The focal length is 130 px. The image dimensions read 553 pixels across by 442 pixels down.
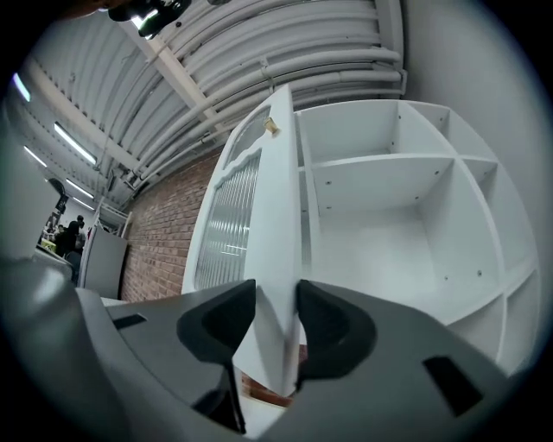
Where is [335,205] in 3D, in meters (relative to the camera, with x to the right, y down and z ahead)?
(0.182, -0.042, 0.387)

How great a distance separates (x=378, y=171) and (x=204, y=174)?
1.22m

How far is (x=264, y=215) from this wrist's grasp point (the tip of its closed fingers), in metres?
0.06

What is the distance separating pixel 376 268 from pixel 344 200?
0.23m

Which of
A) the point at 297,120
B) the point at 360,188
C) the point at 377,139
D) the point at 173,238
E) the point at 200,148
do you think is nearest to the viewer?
the point at 360,188

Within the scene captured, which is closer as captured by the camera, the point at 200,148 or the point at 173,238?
the point at 173,238

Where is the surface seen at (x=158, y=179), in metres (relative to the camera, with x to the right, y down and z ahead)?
(-1.934, -0.640, 1.637)

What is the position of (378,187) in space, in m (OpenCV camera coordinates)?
(0.265, -0.081, 0.291)

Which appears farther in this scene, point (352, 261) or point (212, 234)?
point (352, 261)

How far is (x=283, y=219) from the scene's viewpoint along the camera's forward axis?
12.0 cm

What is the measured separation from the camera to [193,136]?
103.6cm

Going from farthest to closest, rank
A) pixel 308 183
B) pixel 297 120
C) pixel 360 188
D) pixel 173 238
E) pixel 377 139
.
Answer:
pixel 173 238 → pixel 377 139 → pixel 297 120 → pixel 360 188 → pixel 308 183

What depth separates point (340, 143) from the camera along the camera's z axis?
0.48 meters

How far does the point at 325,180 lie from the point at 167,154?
178.7 centimetres

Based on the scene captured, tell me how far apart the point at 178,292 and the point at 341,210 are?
3.208 ft

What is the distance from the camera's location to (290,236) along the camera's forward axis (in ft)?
0.37

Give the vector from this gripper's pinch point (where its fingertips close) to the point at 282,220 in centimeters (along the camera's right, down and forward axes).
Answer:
(1.1, -5.1, 1.4)

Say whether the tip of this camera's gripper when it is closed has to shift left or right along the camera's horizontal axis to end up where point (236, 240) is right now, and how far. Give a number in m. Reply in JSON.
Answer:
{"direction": "left", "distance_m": 0.053}

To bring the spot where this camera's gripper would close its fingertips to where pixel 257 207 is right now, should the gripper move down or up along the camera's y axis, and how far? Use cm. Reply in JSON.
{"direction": "up", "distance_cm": 6.5}

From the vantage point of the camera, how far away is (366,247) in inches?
14.05

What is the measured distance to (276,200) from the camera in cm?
13.1

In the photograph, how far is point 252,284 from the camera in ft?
0.30

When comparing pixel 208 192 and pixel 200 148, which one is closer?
pixel 208 192

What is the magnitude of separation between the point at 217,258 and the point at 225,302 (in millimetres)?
159

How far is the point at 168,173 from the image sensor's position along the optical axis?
153.4 centimetres

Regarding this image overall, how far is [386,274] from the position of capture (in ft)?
0.99

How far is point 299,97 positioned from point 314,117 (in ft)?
2.21
